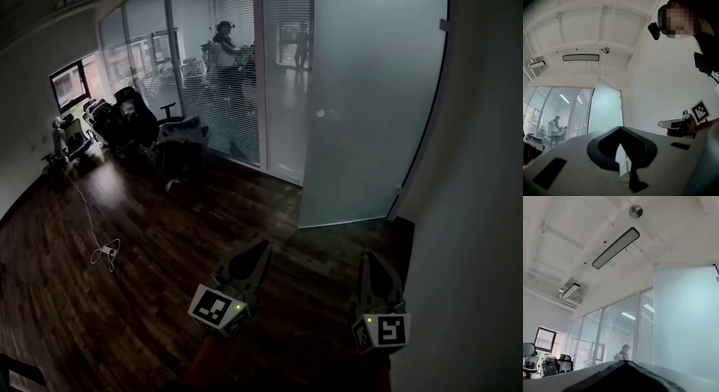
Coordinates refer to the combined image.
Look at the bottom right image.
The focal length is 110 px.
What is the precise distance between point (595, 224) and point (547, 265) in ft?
7.612

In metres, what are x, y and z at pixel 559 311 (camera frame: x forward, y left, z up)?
(4.506, 2.635, -0.708)

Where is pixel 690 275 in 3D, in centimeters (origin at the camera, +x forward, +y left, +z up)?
(125.7, -86.1, 24.2)

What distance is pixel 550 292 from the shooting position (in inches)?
168.38

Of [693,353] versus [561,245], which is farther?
[561,245]

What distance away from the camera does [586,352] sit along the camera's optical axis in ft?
8.753

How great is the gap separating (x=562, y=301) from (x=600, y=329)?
2759 millimetres

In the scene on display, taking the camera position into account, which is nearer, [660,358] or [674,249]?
[660,358]

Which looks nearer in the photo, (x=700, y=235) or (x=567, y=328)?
(x=700, y=235)

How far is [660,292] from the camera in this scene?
1184mm

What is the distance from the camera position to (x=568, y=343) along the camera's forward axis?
12.493 ft

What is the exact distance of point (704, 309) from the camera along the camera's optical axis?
1.018 meters

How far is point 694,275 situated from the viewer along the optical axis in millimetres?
1250

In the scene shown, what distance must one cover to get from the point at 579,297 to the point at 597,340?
2.427 metres

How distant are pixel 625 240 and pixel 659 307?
1255 millimetres

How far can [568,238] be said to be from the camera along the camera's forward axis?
2679 mm

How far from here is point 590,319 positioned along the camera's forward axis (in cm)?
324.6

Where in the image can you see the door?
[693,330]
